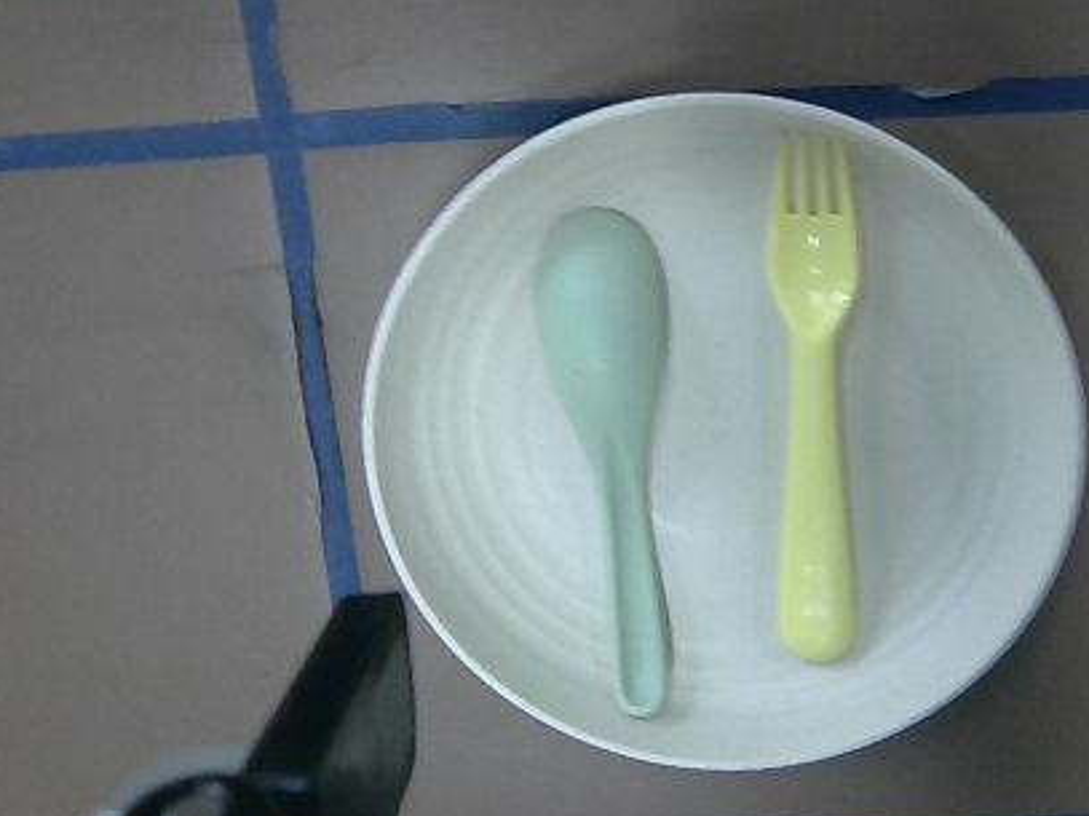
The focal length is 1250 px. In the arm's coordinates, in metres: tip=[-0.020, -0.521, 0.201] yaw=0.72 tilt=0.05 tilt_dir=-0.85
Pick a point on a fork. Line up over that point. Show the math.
Fork: pixel (812, 223)
Spot straight below the gripper: (748, 258)
Gap right in the image ≈ 0.017 m
Gap up in the image ≈ 0.012 m
Image right, in the arm's axes = (cos(yaw), sin(yaw)) = (cos(0.72), sin(0.72)) = (0.752, 0.659)
Image up, in the arm's axes = (-sin(yaw), cos(yaw)) = (-0.659, 0.752)
Move = gap right × image right + gap up × image up = 0.017 × (0.752, 0.659) + 0.012 × (-0.659, 0.752) = (0.005, 0.020) m
New position = tip + move = (-0.020, -0.521) + (0.005, 0.020) = (-0.015, -0.501) m
Distance to move = √(0.005² + 0.020²) = 0.021 m
Lined up to begin with (within 0.02 m)? 0.021 ≥ 0.02, so no
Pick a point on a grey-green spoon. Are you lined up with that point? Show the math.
Grey-green spoon: pixel (598, 282)
Spot straight below the gripper: (748, 258)
Gap right in the image ≈ -0.043 m
Gap up in the image ≈ -0.004 m
Image right, in the arm's axes = (cos(yaw), sin(yaw)) = (cos(0.72), sin(0.72)) = (0.752, 0.659)
Image up, in the arm's axes = (-sin(yaw), cos(yaw)) = (-0.659, 0.752)
Move = gap right × image right + gap up × image up = -0.043 × (0.752, 0.659) + (-0.004) × (-0.659, 0.752) = (-0.030, -0.031) m
New position = tip + move = (-0.020, -0.521) + (-0.030, -0.031) = (-0.050, -0.552) m
Distance to move = √((-0.030)² + (-0.031)²) = 0.043 m
Lined up (within 0.02 m)? 0.043 ≥ 0.02, so no
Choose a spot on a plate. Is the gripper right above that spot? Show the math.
Plate: pixel (959, 362)
Spot straight below the gripper: (748, 258)
Gap right in the image ≈ 0.062 m
Gap up in the image ≈ -0.031 m
Image right, in the arm's axes = (cos(yaw), sin(yaw)) = (cos(0.72), sin(0.72)) = (0.752, 0.659)
Image up, in the arm's axes = (-sin(yaw), cos(yaw)) = (-0.659, 0.752)
Move = gap right × image right + gap up × image up = 0.062 × (0.752, 0.659) + (-0.031) × (-0.659, 0.752) = (0.067, 0.018) m
New position = tip + move = (-0.020, -0.521) + (0.067, 0.018) = (0.047, -0.503) m
Distance to move = √(0.067² + 0.018²) = 0.069 m
Lined up (within 0.02 m)? 0.069 ≥ 0.02, so no
